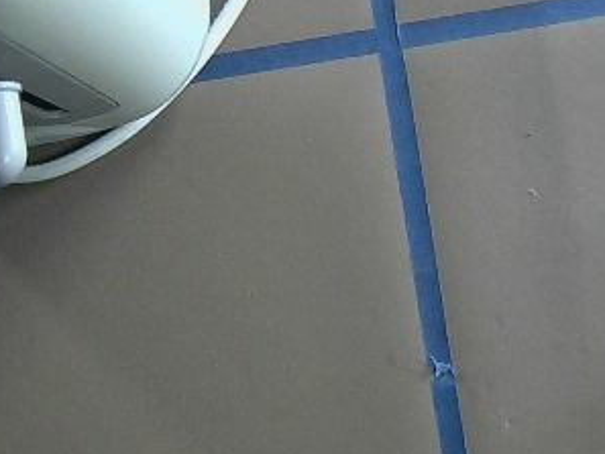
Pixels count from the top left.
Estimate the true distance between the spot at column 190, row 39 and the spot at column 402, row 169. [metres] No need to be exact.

0.10 metres

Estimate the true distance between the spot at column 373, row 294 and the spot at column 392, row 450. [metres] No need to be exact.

0.06 metres

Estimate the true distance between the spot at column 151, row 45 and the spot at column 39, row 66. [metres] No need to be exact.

0.05 metres

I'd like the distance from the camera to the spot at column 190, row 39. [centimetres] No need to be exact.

34 centimetres

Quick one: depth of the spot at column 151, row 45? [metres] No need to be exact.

0.31 metres

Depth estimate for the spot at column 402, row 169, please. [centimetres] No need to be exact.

38 centimetres

